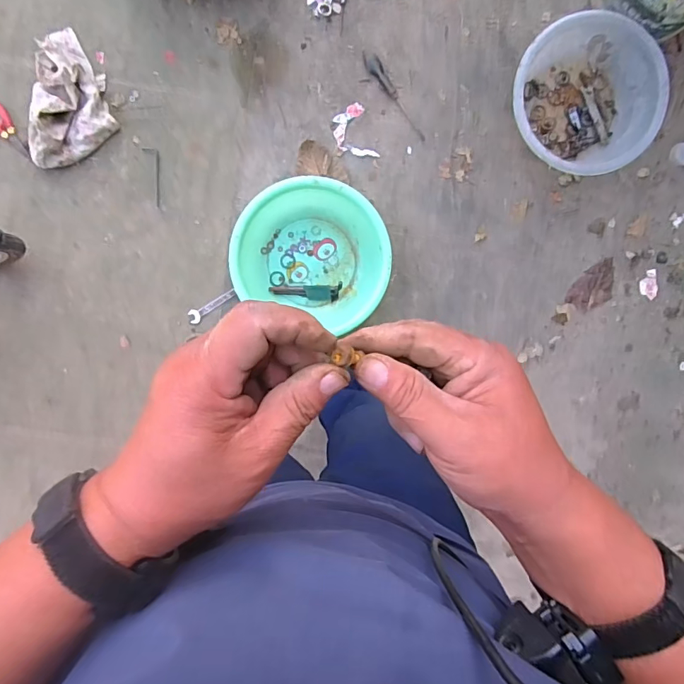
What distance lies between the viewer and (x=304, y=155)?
1095 millimetres

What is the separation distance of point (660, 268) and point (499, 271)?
401 mm

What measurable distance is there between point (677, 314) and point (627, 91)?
1.857 feet

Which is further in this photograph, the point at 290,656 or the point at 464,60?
the point at 464,60

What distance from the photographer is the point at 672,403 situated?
1239mm

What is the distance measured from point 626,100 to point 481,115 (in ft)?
1.086

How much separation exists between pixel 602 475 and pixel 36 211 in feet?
5.110

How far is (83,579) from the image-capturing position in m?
0.208

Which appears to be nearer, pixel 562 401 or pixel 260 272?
pixel 260 272

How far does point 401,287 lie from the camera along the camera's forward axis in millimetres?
1171

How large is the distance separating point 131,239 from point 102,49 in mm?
409

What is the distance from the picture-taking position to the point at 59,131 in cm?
99.2

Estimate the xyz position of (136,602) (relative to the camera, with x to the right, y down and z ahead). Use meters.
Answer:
(-0.099, 0.126, 0.224)

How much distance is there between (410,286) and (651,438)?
770mm

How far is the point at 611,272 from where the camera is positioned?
1177mm

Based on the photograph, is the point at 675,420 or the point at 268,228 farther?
the point at 675,420

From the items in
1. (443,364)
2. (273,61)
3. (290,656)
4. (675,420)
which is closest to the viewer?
(290,656)

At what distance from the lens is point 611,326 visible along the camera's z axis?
118.4 cm

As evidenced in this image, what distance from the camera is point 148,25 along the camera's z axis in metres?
1.026

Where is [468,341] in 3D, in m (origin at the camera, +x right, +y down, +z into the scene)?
(0.065, 0.000, 0.237)

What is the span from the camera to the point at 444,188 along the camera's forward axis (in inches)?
44.79

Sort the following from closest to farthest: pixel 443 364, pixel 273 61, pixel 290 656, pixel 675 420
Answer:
pixel 290 656 < pixel 443 364 < pixel 273 61 < pixel 675 420

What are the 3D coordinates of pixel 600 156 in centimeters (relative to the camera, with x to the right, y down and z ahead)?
(60.9, -43.6, 109.4)
